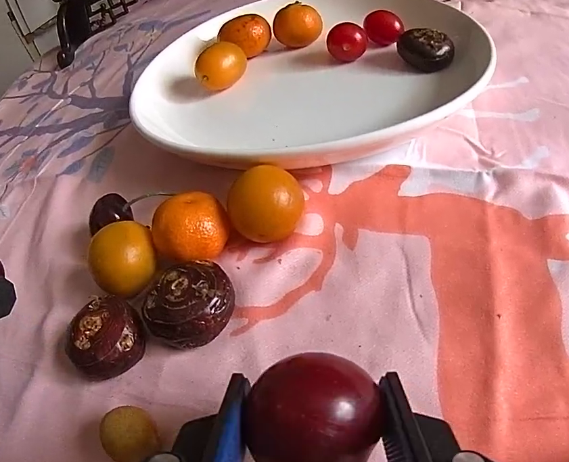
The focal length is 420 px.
The distance from the camera to the spot at (x=525, y=413) comes out to 0.122 m.
In this image, the depth of the spot at (x=111, y=387) is roughly 0.169 m.
The distance from the camera to the spot at (x=519, y=95) comes out to 0.241 m.
